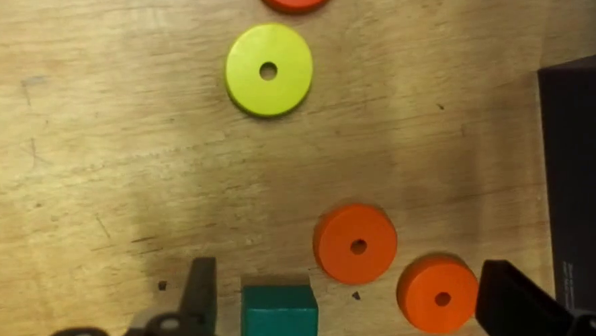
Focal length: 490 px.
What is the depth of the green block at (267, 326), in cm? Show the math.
Physical span ≈ 3.3 cm
Opposite edges: (240, 326), (318, 326)
Span in the image = 318 - 240 = 78 px
Distance = focal length × physical span / span in the image = 490 × 3.3 / 78 = 20.7 cm
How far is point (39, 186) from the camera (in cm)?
21.4
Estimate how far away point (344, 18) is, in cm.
20.3
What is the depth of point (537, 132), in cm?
22.1
